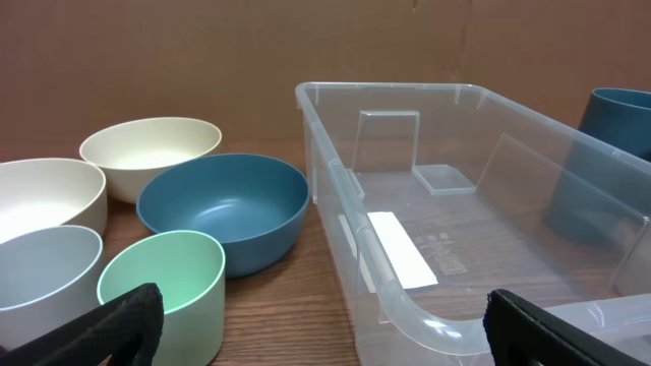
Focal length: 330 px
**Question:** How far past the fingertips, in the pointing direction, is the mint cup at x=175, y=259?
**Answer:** 13.2 cm

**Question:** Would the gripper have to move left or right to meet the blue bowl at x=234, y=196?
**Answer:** left

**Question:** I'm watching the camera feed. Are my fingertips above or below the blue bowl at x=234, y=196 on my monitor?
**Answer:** below

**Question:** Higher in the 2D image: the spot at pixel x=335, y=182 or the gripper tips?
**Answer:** the spot at pixel x=335, y=182

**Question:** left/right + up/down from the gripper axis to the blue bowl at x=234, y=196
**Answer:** 11.8 cm left / 12.6 cm down

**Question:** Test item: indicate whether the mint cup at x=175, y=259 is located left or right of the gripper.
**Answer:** left

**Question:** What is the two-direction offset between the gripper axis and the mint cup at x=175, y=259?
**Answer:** 11.7 cm left / 9.2 cm down

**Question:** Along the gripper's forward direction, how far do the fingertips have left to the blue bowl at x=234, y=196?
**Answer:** 29.8 cm

